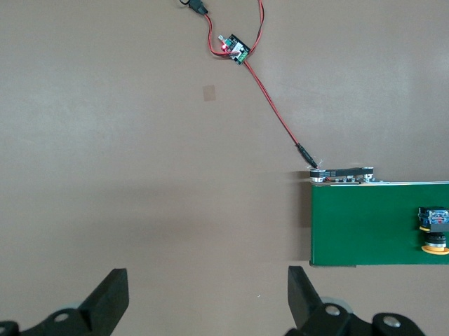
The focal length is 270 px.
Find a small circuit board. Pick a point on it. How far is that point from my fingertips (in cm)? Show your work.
Where the fingertips would meet: pixel (209, 273), depth ≈ 16.4 cm
Small circuit board: pixel (233, 45), depth ≈ 51.7 cm
Forward = object depth − fingertip depth = 51.7 − 16.4 = 35.3 cm
Right of the fingertips ≈ 2.3 cm
Down from the fingertips ≈ -30.2 cm
Total distance = √(forward² + right² + down²) = √(35.3² + 2.3² + (-30.2)²) = 46.5 cm
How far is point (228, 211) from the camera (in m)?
0.563
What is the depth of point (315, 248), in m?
0.493
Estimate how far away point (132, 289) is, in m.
0.594
